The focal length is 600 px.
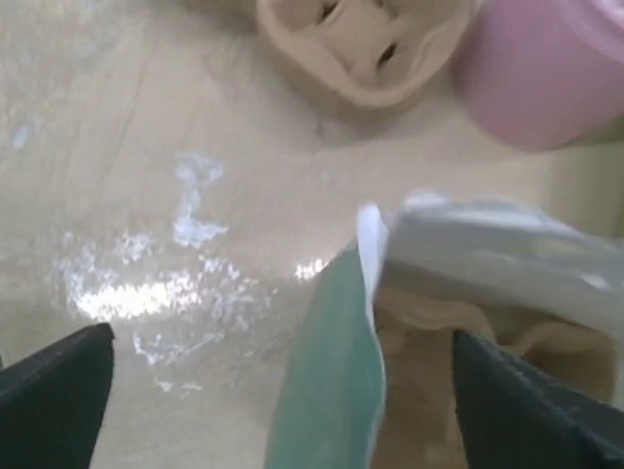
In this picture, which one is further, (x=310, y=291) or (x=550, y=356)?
(x=310, y=291)

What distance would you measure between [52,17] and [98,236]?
0.146 meters

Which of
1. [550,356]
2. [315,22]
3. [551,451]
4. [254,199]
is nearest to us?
[551,451]

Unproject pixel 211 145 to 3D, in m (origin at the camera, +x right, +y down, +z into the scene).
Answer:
(-0.064, -0.056, 0.377)

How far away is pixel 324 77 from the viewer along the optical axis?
30.8 cm

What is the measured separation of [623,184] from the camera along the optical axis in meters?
0.386

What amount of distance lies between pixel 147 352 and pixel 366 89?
0.662ft

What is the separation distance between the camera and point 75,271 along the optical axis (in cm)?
36.5

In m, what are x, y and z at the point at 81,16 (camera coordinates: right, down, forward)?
(-0.149, -0.141, 0.383)

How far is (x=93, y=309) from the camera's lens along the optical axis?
362 mm

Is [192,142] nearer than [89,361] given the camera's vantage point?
No

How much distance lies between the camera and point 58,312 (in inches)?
14.23

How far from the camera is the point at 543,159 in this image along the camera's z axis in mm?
385

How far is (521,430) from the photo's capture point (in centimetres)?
9.8

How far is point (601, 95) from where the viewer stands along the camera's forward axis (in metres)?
0.288

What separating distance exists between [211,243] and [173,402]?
0.324ft

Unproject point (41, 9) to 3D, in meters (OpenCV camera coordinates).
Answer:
(-0.174, -0.145, 0.382)

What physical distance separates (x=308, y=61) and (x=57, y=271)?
199 millimetres

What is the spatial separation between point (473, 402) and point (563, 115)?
9.62 inches

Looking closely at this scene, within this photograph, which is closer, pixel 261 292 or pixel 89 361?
pixel 89 361

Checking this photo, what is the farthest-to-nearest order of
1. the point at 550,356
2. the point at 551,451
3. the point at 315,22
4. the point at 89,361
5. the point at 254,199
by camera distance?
the point at 254,199
the point at 315,22
the point at 550,356
the point at 89,361
the point at 551,451

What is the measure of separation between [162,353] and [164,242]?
0.068 metres

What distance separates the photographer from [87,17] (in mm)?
383
